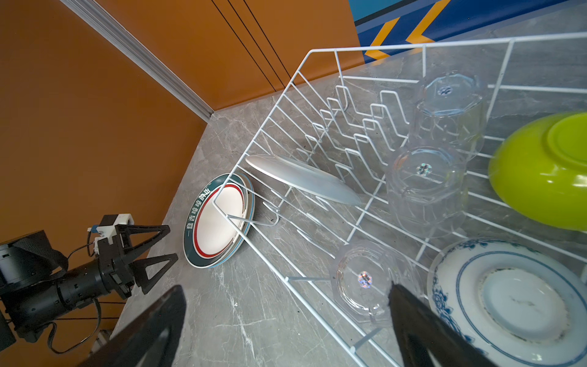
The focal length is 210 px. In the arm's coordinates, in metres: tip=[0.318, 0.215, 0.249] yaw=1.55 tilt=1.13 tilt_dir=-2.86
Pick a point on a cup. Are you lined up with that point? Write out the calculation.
Cup: pixel (365, 279)
Going straight down, the gripper lands at: (359, 307)
Gap right in the picture ≈ 0.010 m
Gap up in the picture ≈ 0.020 m
Picture right, in the arm's axes = (cos(yaw), sin(yaw)) = (cos(1.55), sin(1.55)) = (0.021, 1.000)
Picture up, in the arm's axes = (-sin(yaw), cos(yaw)) = (-1.000, 0.021)
Move = gap right * picture right + gap up * picture up = 0.010 * (0.021, 1.000) + 0.020 * (-1.000, 0.021) = (-0.020, 0.010) m
Target = tip + move = (0.318, 0.215) + (-0.020, 0.010) = (0.298, 0.225) m
Length of the move = sqrt((-0.020)^2 + 0.010^2) = 0.022 m
Lined up (within 0.02 m)? 0.022 >= 0.02, so no
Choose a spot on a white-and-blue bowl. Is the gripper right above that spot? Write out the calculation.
White-and-blue bowl: pixel (508, 302)
Going straight down, the gripper lands at: (359, 307)
Gap right in the picture ≈ 0.107 m
Gap up in the picture ≈ 0.001 m
Picture right, in the arm's axes = (cos(yaw), sin(yaw)) = (cos(1.55), sin(1.55)) = (0.021, 1.000)
Picture up, in the arm's axes = (-sin(yaw), cos(yaw)) = (-1.000, 0.021)
Move = gap right * picture right + gap up * picture up = 0.107 * (0.021, 1.000) + 0.001 * (-1.000, 0.021) = (0.001, 0.107) m
Target = tip + move = (0.318, 0.215) + (0.001, 0.107) = (0.319, 0.322) m
Length of the move = sqrt(0.001^2 + 0.107^2) = 0.107 m
Lined up (within 0.02 m)? 0.107 >= 0.02, so no
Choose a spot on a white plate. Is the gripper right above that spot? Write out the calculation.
White plate: pixel (302, 179)
Going straight down, the gripper lands at: (359, 307)
Gap right in the picture ≈ -0.028 m
Gap up in the picture ≈ 0.111 m
Picture right, in the arm's axes = (cos(yaw), sin(yaw)) = (cos(1.55), sin(1.55)) = (0.021, 1.000)
Picture up, in the arm's axes = (-sin(yaw), cos(yaw)) = (-1.000, 0.021)
Move = gap right * picture right + gap up * picture up = -0.028 * (0.021, 1.000) + 0.111 * (-1.000, 0.021) = (-0.112, -0.026) m
Target = tip + move = (0.318, 0.215) + (-0.112, -0.026) = (0.206, 0.189) m
Length of the move = sqrt((-0.112)^2 + (-0.026)^2) = 0.115 m
Lined up (within 0.02 m)? 0.115 >= 0.02, so no
